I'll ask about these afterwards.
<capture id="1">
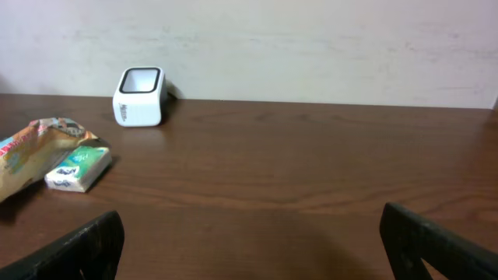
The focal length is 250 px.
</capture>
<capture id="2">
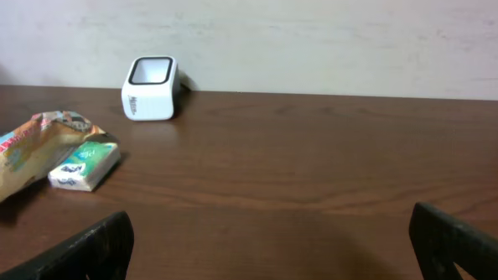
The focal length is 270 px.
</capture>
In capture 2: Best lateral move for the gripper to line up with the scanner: left.
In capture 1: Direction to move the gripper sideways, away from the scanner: right.
